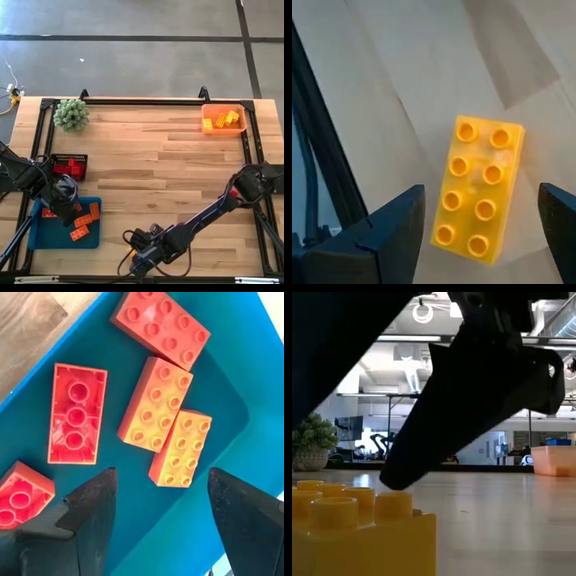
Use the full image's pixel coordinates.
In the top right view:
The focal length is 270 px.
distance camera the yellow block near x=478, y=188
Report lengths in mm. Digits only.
118
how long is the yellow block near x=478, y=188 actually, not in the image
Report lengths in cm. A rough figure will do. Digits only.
6
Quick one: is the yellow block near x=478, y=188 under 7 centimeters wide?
Yep
